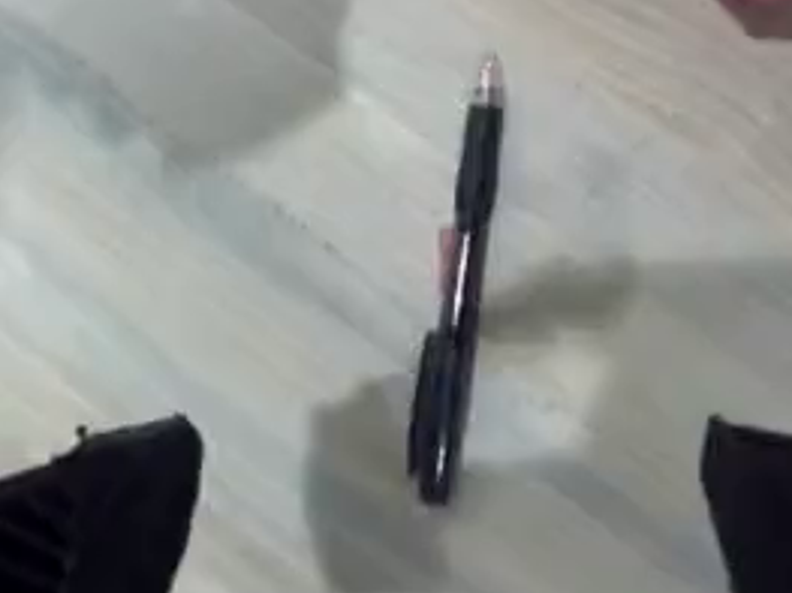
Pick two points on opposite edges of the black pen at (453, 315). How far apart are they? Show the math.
Actual span ≈ 14.6 cm
Opposite edges: (425, 504), (494, 54)
Span in the image = √((494 - 425)² + (504 - 54)²) = 455 px
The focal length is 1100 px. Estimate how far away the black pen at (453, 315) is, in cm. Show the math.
Depth = focal length · actual span / span in the image = 1100 · 14.6 / 455 = 35.3 cm
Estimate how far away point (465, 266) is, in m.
0.35
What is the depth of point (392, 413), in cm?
36.6
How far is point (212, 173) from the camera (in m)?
0.37
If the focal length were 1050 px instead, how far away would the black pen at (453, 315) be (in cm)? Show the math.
Depth = focal length · actual span / span in the image = 1050 · 14.6 / 455 = 33.7 cm
